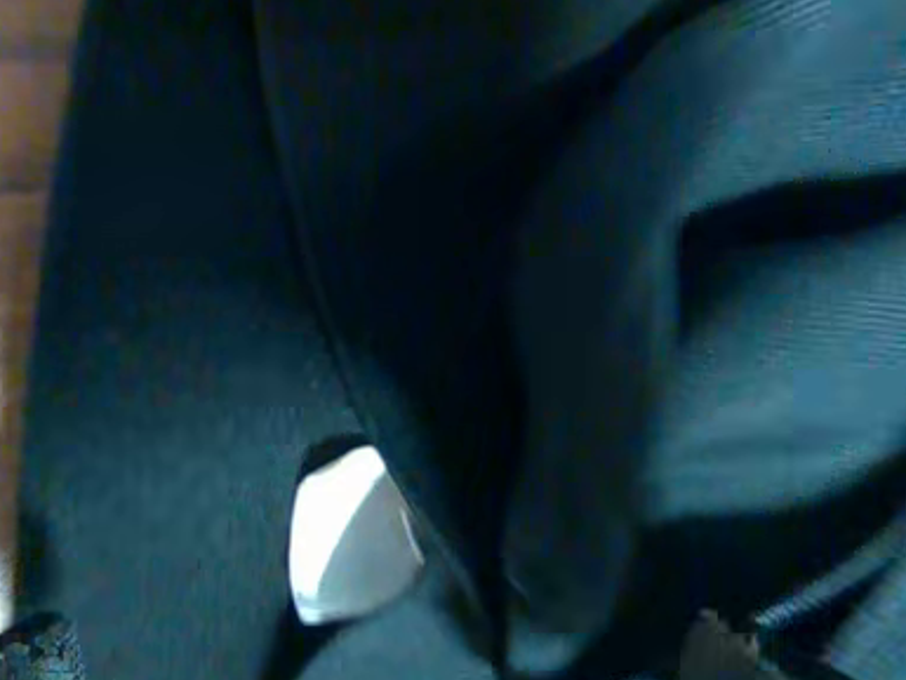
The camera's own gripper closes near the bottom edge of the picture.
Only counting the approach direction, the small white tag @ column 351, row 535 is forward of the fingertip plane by 0.9 in.
